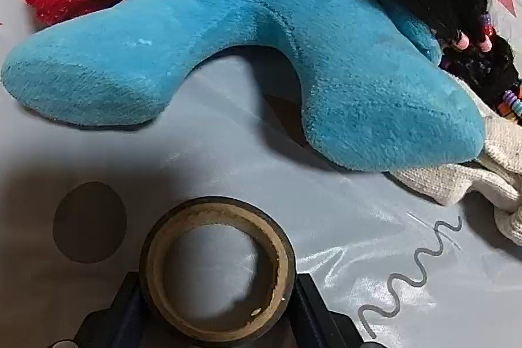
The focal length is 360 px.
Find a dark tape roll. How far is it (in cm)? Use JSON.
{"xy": [211, 210], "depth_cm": 12.0}
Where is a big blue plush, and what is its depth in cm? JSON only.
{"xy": [381, 107], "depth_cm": 9.8}
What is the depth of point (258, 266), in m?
0.125
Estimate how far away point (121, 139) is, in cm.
14.1
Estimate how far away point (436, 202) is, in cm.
13.5
